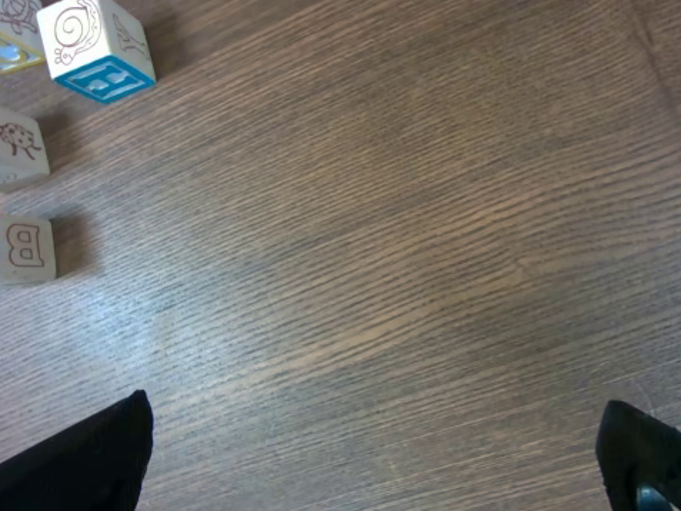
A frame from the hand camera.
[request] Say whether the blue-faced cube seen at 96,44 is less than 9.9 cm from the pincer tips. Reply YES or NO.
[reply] NO
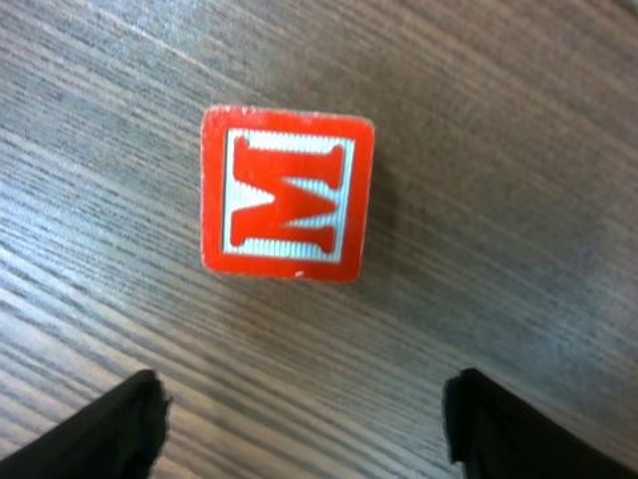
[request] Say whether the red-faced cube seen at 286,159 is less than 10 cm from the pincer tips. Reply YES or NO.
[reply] YES
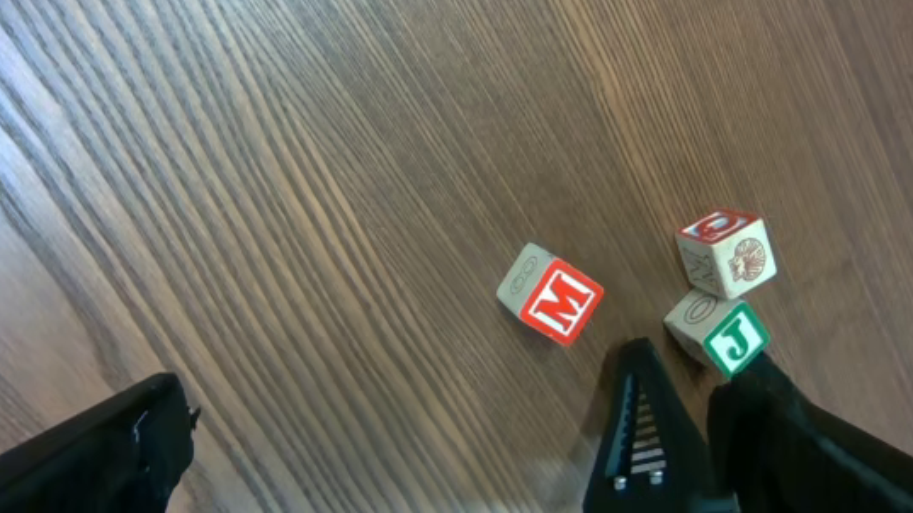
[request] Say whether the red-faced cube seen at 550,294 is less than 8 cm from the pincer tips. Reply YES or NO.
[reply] NO
